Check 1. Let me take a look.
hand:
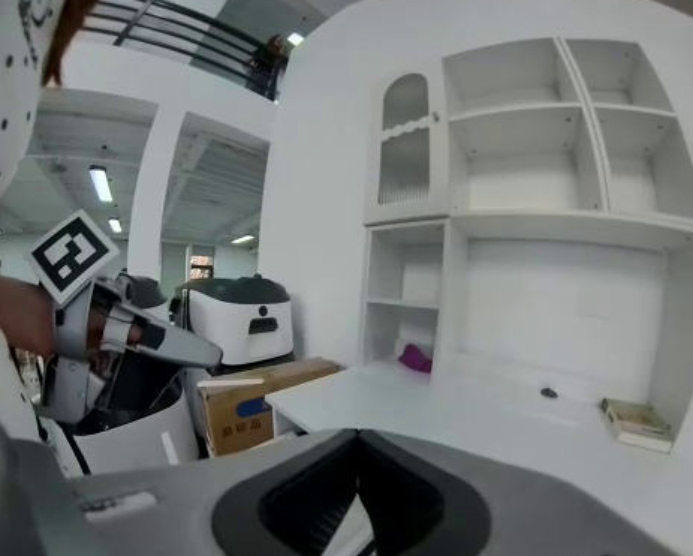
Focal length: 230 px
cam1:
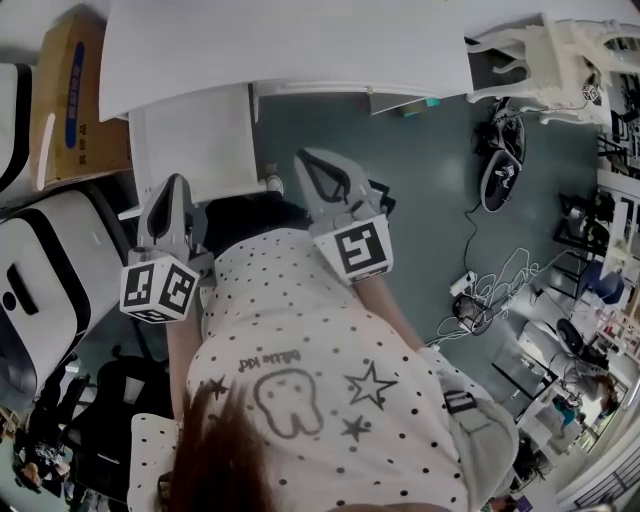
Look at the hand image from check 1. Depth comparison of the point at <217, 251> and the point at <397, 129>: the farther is the point at <217, 251>.
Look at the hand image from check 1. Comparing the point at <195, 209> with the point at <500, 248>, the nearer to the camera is the point at <500, 248>.
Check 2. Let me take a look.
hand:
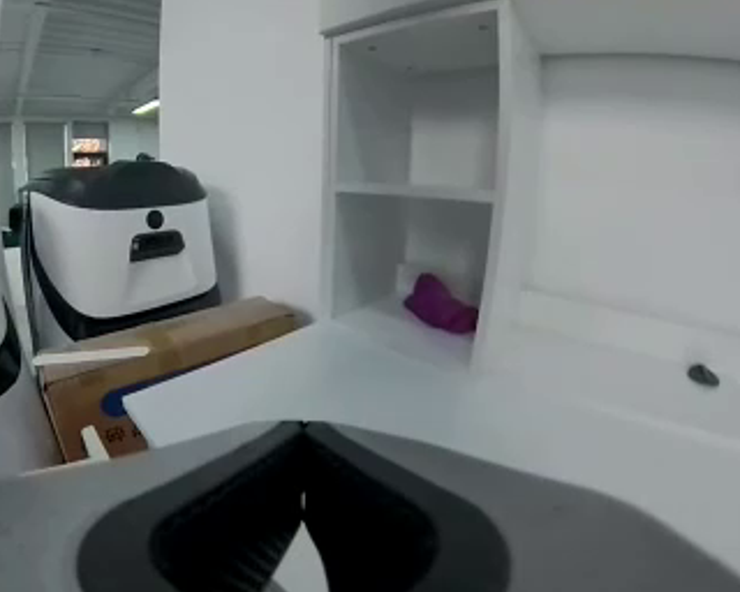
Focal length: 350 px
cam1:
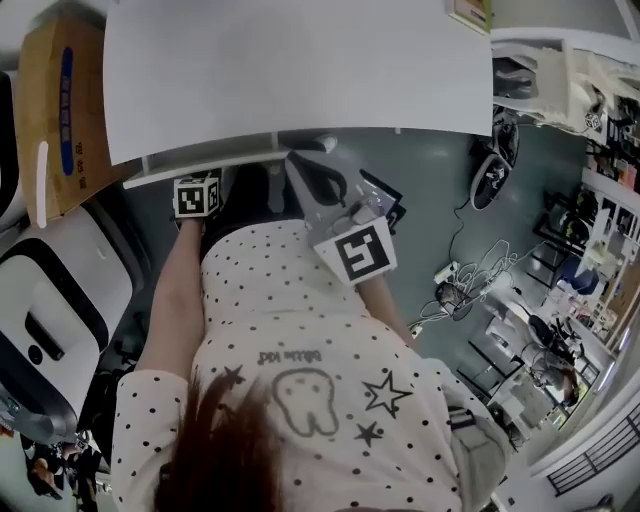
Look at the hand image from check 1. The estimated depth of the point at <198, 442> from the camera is 0.80 m.
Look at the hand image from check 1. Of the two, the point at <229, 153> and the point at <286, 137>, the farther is the point at <229, 153>.
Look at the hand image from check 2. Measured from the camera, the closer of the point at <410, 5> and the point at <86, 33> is the point at <410, 5>.
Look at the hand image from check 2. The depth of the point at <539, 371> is 0.51 m.
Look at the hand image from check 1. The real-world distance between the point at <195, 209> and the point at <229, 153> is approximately 2.15 m.
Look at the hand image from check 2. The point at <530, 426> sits 0.40 m from the camera.
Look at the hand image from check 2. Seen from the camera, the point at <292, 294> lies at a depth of 1.02 m.
